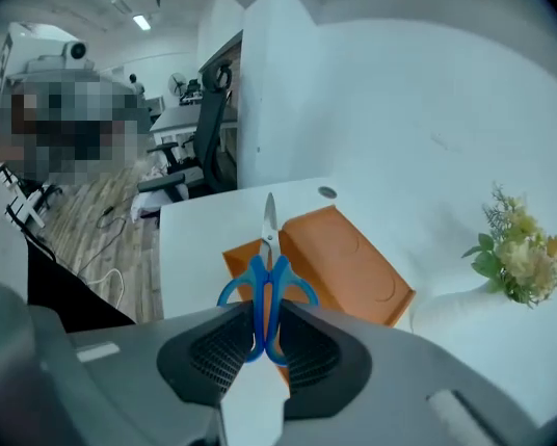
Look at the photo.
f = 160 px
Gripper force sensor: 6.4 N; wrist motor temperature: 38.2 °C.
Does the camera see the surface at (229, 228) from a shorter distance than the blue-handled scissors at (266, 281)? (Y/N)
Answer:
N
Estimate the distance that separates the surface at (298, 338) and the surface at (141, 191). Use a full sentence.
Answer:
Measured in 3D, the distance from the surface at (298, 338) to the surface at (141, 191) is 881 millimeters.
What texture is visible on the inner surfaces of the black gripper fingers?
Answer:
The inner surfaces of the black gripper fingers have a ridged texture.
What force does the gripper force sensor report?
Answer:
The gripper force sensor reports 6.4 N.
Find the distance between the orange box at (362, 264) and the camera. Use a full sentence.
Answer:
Along the camera's viewing axis, the orange box at (362, 264) is 267 millimeters out.
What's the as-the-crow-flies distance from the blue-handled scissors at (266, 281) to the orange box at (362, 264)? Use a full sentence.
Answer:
The distance separating the blue-handled scissors at (266, 281) and the orange box at (362, 264) is roughly 224 millimeters.
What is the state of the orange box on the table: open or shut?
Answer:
Open
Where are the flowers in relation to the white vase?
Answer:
In the white vase
